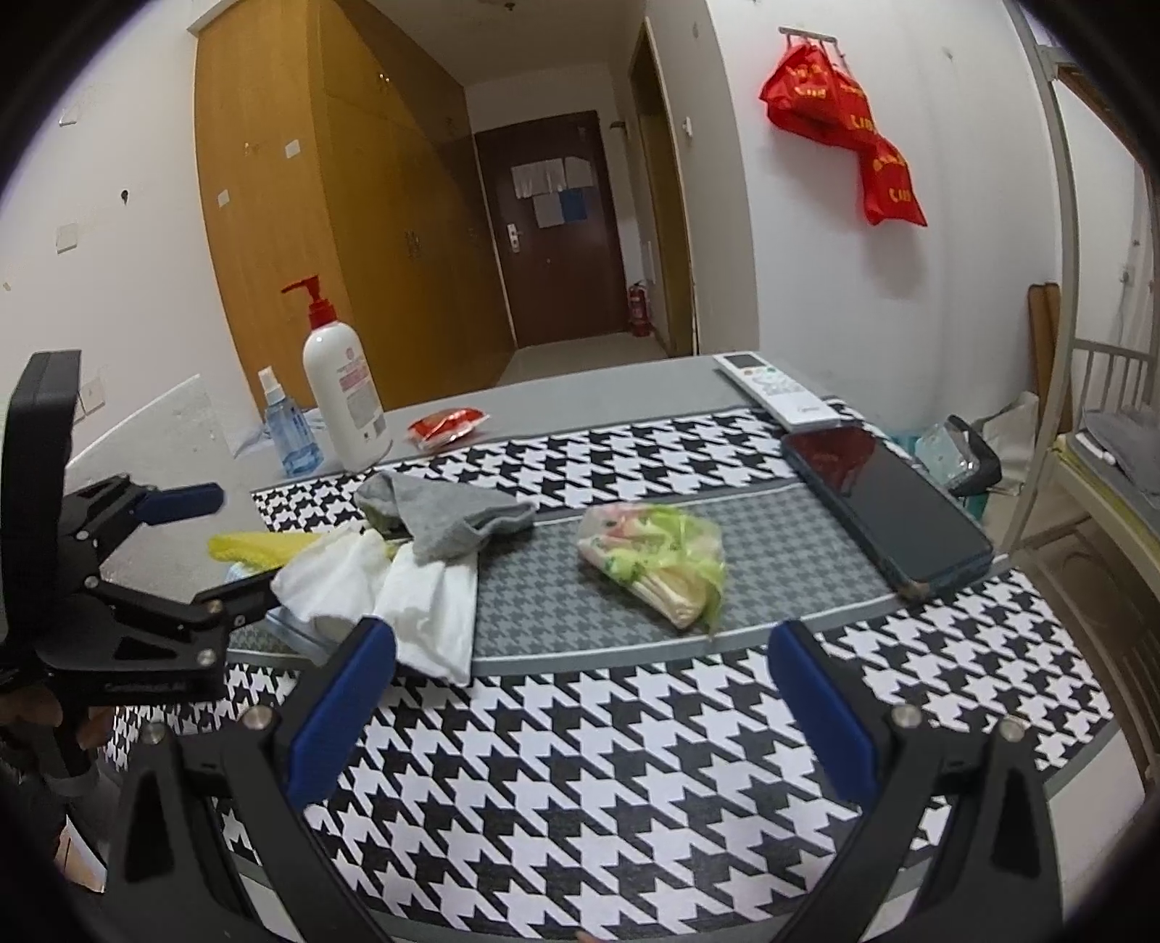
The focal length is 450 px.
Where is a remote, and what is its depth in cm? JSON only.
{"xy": [776, 395], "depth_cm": 34.8}
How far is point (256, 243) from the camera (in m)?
1.08
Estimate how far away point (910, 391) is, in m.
1.24
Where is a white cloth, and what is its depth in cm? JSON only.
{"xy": [391, 588], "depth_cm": 19.0}
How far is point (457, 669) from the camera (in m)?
0.17
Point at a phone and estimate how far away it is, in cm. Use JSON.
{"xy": [884, 500], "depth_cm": 22.0}
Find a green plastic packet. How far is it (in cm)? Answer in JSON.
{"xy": [652, 550], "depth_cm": 20.2}
